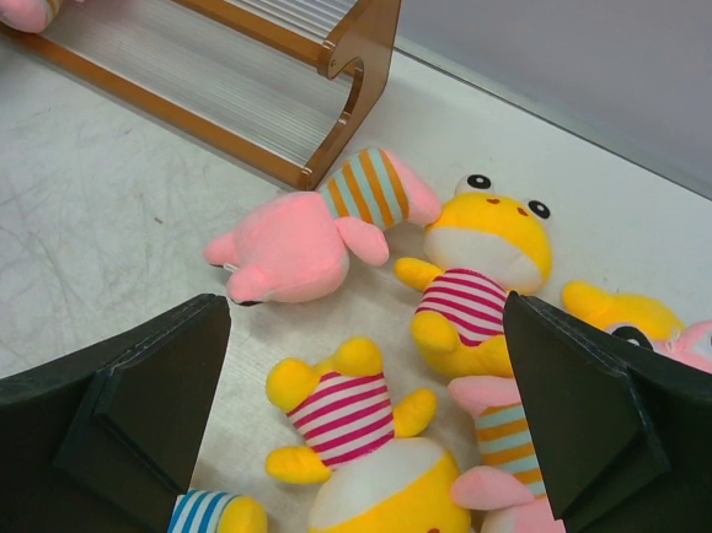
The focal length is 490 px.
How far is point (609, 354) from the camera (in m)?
0.094
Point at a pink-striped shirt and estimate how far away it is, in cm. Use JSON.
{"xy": [462, 294], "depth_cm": 41.4}
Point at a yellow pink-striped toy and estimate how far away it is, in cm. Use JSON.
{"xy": [389, 477], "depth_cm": 33.6}
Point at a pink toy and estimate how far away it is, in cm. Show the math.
Location: (288, 251)
Edges: (227, 287), (420, 181)
Size in the image = √((420 - 227)² + (287 - 181)²) = 220 px
True size ≈ 18.7 cm
Distance = focal length · true size / size in the image = 490 · 18.7 / 220 = 41.6 cm
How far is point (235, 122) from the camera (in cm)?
55.4
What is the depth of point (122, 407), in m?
0.087
